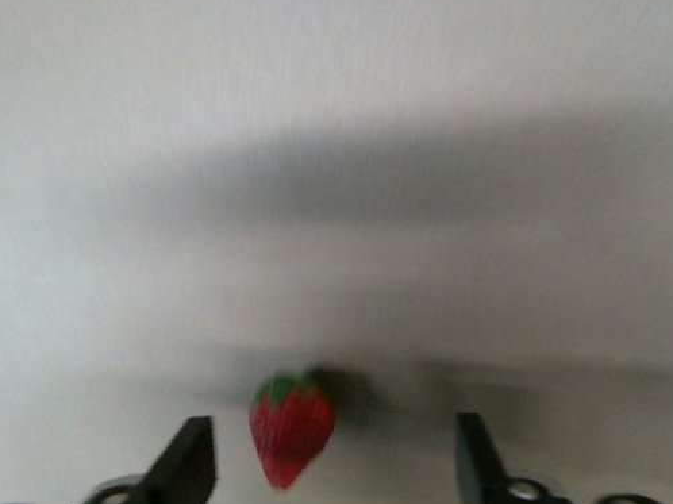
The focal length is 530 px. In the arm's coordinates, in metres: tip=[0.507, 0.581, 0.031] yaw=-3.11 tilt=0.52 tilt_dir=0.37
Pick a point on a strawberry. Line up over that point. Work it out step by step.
Strawberry: pixel (292, 416)
Going straight down, the gripper lands at: (382, 384)
Offset right in the image ≈ -0.024 m
Offset up in the image ≈ -0.007 m
Image right, in the arm's axes = (cos(yaw), sin(yaw)) = (cos(-3.11), sin(-3.11)) = (-1.000, -0.032)
Image up, in the arm's axes = (-sin(yaw), cos(yaw)) = (0.032, -1.000)
Move = offset right × image right + offset up × image up = -0.024 × (-1.000, -0.032) + (-0.007) × (0.032, -1.000) = (0.024, 0.008) m
New position = tip + move = (0.507, 0.581) + (0.024, 0.008) = (0.531, 0.589) m
Length of the move = √(0.024² + 0.008²) = 0.025 m
Already lined up (within 0.02 m)? 0.025 ≥ 0.02, so no
